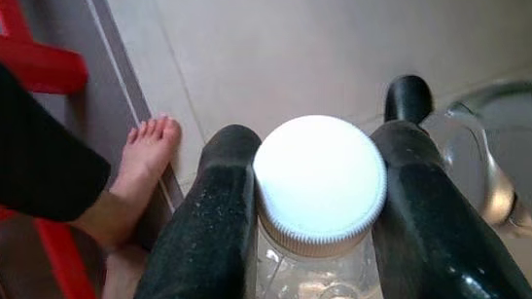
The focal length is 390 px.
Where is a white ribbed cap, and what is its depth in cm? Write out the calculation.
Position in the image: (319, 168)
Opposite edges: (319, 116), (319, 256)
Size in the image = 256 - 116 = 140 px
True size ≈ 2.9 cm
Depth = focal length × true size / size in the image = 390 × 2.9 / 140 = 8.1 cm
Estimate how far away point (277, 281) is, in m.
0.11
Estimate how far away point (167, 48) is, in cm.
68.7
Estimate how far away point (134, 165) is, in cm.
67.4
